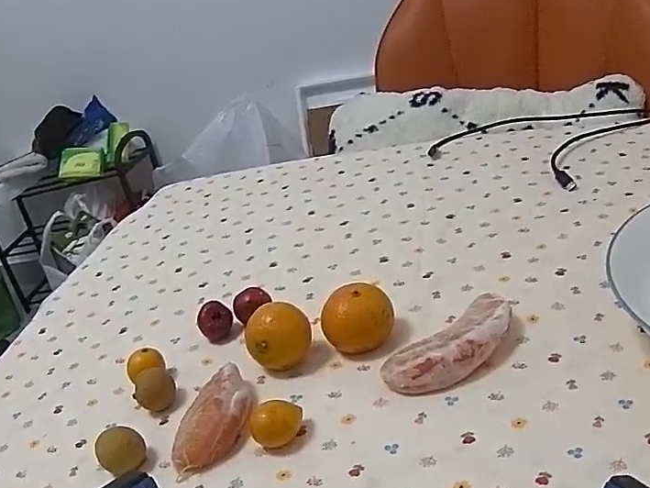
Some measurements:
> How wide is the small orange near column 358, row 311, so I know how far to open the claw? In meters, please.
about 0.042 m
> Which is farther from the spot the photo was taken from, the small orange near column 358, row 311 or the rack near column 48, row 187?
the rack
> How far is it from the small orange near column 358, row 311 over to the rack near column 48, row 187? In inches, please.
about 74.3 in
